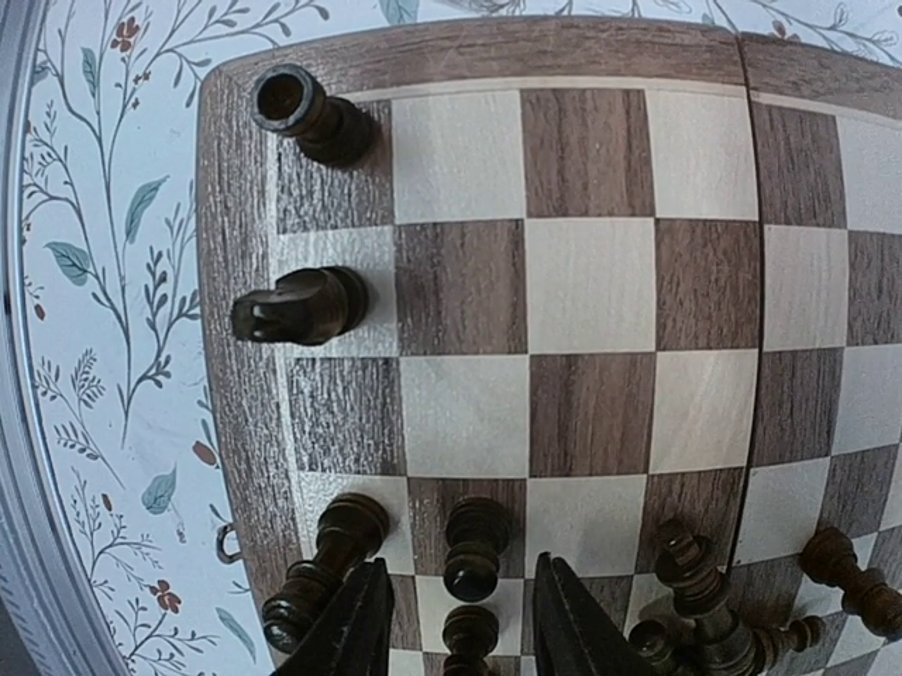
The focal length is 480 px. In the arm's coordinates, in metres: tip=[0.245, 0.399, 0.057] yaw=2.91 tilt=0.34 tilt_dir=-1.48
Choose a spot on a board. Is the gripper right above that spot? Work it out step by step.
Board: at (233, 424)
Spot straight below the gripper: (459, 580)
Gap right in the image ≈ -0.063 m
Gap up in the image ≈ 0.025 m
Image right, in the arm's axes = (cos(yaw), sin(yaw)) = (cos(2.91), sin(2.91)) = (-0.973, 0.230)
Image up, in the arm's axes = (-sin(yaw), cos(yaw)) = (-0.230, -0.973)
Move = gap right × image right + gap up × image up = -0.063 × (-0.973, 0.230) + 0.025 × (-0.230, -0.973) = (0.056, -0.039) m
New position = tip + move = (0.245, 0.399) + (0.056, -0.039) = (0.301, 0.360) m
Length of the move = √(0.056² + (-0.039)²) = 0.068 m
Lined up (within 0.02 m)? 0.068 ≥ 0.02, so no
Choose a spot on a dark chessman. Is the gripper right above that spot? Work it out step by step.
Dark chessman: at (478, 535)
Spot straight below the gripper: (459, 580)
Gap right in the image ≈ 0.003 m
Gap up in the image ≈ 0.003 m
Image right, in the arm's axes = (cos(yaw), sin(yaw)) = (cos(2.91), sin(2.91)) = (-0.973, 0.230)
Image up, in the arm's axes = (-sin(yaw), cos(yaw)) = (-0.230, -0.973)
Move = gap right × image right + gap up × image up = 0.003 × (-0.973, 0.230) + 0.003 × (-0.230, -0.973) = (-0.004, -0.002) m
New position = tip + move = (0.245, 0.399) + (-0.004, -0.002) = (0.241, 0.397) m
Length of the move = √((-0.004)² + (-0.002)²) = 0.004 m
Lined up (within 0.02 m)? 0.004 < 0.02, so yes
